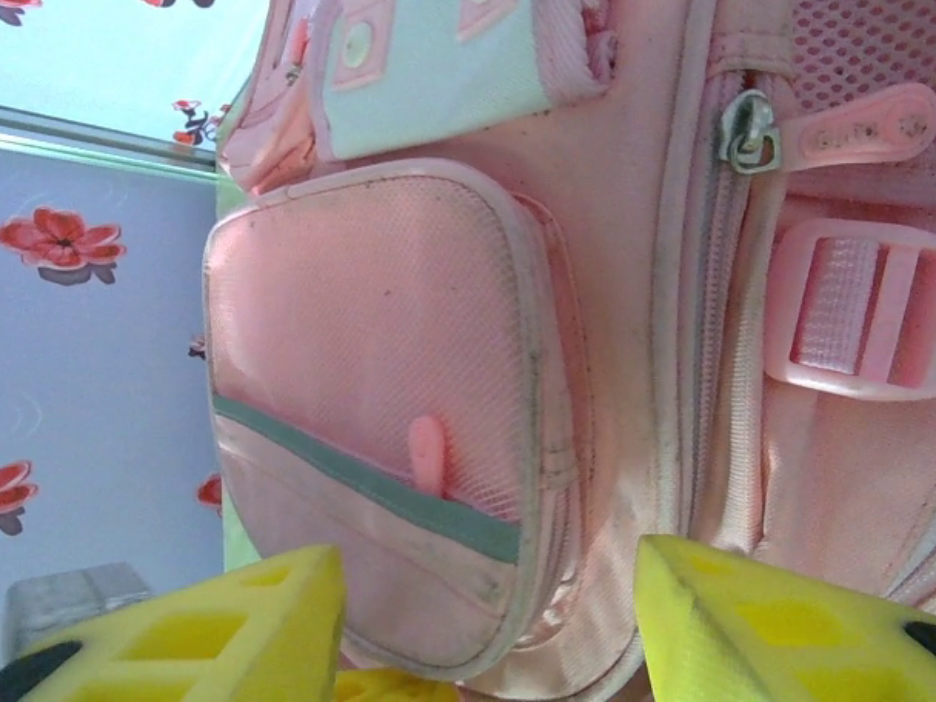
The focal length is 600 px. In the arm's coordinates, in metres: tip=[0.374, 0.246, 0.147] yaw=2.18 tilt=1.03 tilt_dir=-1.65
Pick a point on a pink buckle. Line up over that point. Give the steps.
Pink buckle: at (865, 310)
Spot straight below the gripper: (727, 515)
Error right in the picture ≈ 0.034 m
Error up in the picture ≈ 0.041 m
Picture right, in the arm's axes = (cos(yaw), sin(yaw)) = (cos(2.18), sin(2.18)) = (-0.572, 0.820)
Picture up, in the arm's axes = (-sin(yaw), cos(yaw)) = (-0.820, -0.572)
Move = error right · picture right + error up · picture up = 0.034 · (-0.572, 0.820) + 0.041 · (-0.820, -0.572) = (-0.053, 0.004) m
Goal = tip + move = (0.374, 0.246) + (-0.053, 0.004) = (0.321, 0.250) m
Length of the move = √((-0.053)² + 0.004²) = 0.053 m
Already lined up (within 0.02 m)? 0.053 ≥ 0.02, so no
